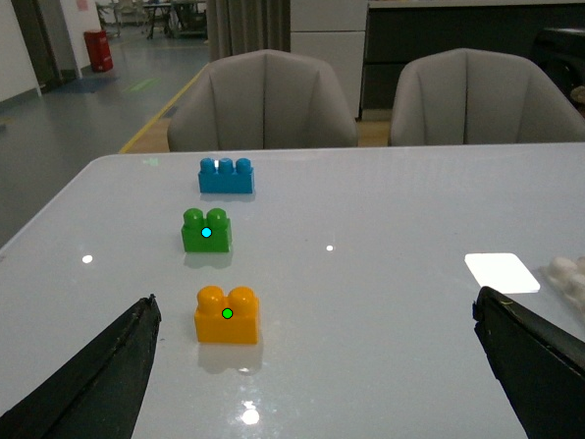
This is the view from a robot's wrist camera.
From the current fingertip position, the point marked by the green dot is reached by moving 2.1 inches left, 8.6 inches down and 8.3 inches forward.
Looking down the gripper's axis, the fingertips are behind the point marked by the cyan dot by 14.5 inches.
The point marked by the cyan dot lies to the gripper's left.
